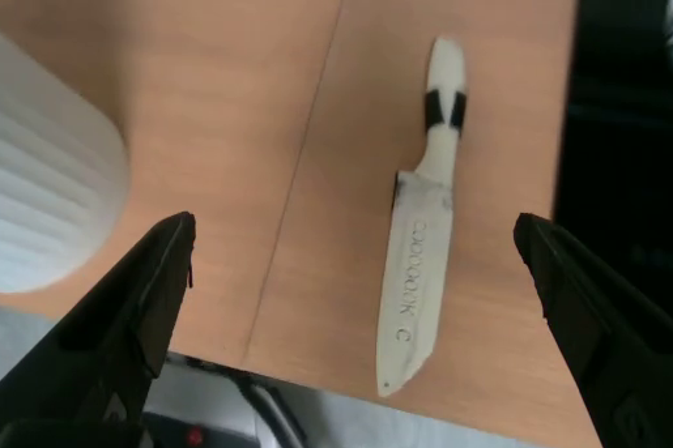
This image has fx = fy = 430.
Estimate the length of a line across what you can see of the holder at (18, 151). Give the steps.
Real size ≈ 16.9 cm
Endpoints: (18, 47), (18, 290)
Apparent size = 290 - 47 = 243 px
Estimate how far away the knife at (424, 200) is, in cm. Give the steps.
Real size ≈ 28.7 cm
Endpoints: (400, 388), (446, 40)
Apparent size = √((446 - 400)² + (388 - 40)²) = 351 px
Depth = focal length × real size / apparent size = 430 × 28.7 / 351 = 35.2 cm
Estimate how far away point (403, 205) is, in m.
0.336
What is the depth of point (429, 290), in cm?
31.7
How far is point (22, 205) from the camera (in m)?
0.254
